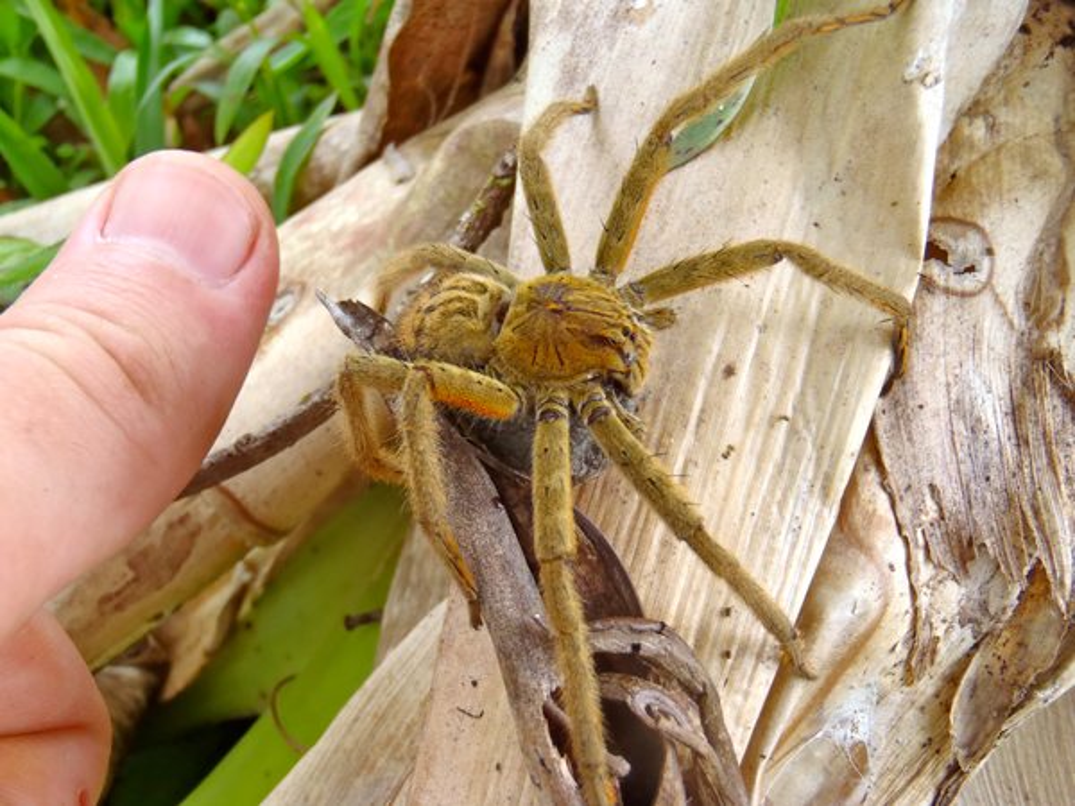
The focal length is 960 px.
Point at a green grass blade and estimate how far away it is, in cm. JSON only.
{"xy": [298, 158], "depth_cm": 15.3}
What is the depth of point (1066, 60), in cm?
11.2
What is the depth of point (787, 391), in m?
0.107
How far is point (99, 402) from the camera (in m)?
0.093
